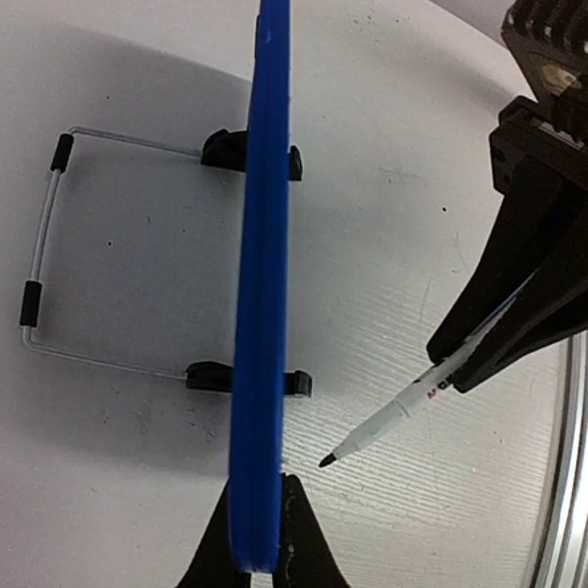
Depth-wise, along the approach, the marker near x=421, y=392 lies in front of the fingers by 5.2cm.
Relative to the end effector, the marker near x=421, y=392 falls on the right.
